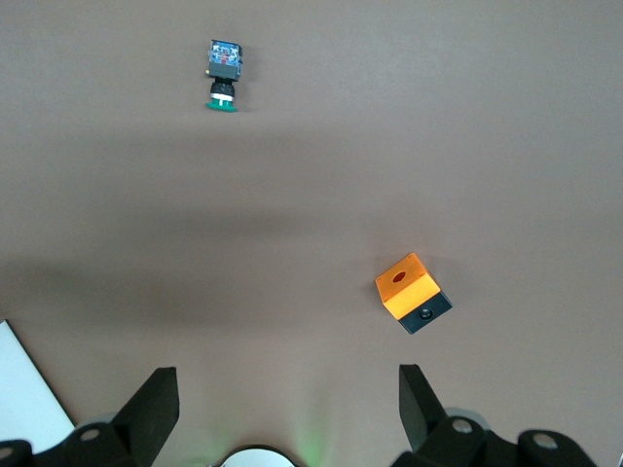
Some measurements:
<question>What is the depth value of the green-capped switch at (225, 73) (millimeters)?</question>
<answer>About 451 millimeters</answer>
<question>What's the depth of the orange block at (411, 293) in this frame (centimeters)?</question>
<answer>About 49.9 centimeters</answer>
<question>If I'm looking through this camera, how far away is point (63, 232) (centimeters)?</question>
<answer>About 54.9 centimeters</answer>
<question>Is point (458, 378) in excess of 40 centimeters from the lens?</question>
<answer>Yes</answer>
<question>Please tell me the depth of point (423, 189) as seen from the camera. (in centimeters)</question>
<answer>About 52.8 centimeters</answer>
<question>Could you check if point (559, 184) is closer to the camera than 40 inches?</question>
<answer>Yes</answer>
